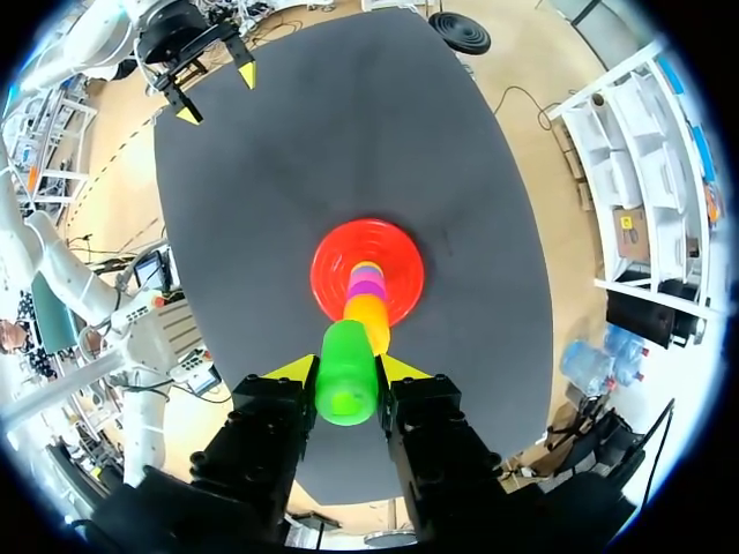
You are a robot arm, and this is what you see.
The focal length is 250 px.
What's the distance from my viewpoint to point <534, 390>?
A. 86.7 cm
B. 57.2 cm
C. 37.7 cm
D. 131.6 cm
C. 37.7 cm

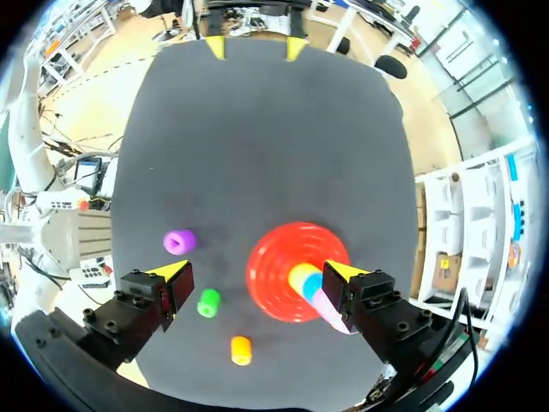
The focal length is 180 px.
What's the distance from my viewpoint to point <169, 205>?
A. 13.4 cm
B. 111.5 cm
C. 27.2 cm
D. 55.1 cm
C. 27.2 cm

